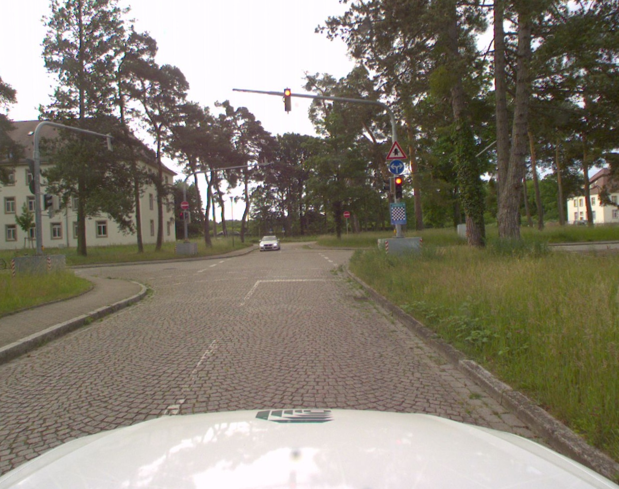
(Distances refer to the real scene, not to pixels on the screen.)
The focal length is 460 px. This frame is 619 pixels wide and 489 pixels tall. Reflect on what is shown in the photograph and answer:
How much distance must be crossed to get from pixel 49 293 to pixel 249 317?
6.76m

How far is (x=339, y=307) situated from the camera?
9445 millimetres

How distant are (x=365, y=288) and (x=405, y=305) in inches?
170

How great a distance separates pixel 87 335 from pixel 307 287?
6376 millimetres

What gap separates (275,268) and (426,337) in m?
13.7

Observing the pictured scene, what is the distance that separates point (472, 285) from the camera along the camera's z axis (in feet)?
24.6

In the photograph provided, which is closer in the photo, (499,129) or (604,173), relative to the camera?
(499,129)

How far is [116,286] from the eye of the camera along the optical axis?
15.3m

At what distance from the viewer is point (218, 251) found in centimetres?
3931

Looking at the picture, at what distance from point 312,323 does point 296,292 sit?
4142mm

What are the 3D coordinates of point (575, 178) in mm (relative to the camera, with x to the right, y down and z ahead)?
(43469, -10739, 77670)

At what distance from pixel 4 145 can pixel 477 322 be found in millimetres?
53940

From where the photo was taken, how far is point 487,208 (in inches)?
747

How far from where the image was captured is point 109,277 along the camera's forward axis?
19.4 meters

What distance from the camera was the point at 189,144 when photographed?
35292mm

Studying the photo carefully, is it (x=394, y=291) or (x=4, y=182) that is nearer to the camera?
(x=394, y=291)

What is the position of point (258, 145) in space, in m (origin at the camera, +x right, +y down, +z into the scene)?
(-7.17, -13.58, 63.33)

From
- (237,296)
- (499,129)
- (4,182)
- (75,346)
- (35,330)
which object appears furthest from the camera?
(4,182)

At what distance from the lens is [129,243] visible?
57683mm

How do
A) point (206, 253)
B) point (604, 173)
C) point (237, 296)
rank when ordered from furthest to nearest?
1. point (604, 173)
2. point (206, 253)
3. point (237, 296)

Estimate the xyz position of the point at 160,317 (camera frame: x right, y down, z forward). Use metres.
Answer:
(-2.90, 1.40, 8.83)

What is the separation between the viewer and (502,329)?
540 cm

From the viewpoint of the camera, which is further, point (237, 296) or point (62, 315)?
point (237, 296)
